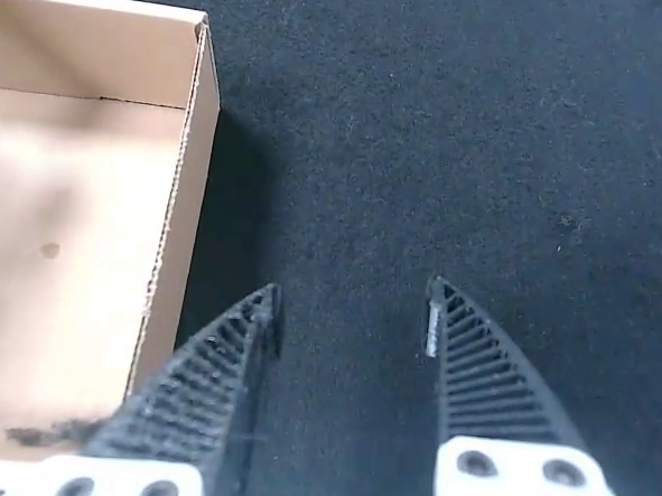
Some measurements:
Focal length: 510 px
Guess how far the table at pixel <487, 142> is from the lens.
Answer: Approximately 22.5 cm
Guess how far pixel <203, 293> is from the lens.
Answer: Approximately 19.0 cm
Guess how far pixel <281, 2> is from the lens.
Answer: Approximately 24.9 cm
Guess how far pixel <71, 389> is from the lens.
Answer: Approximately 17.5 cm
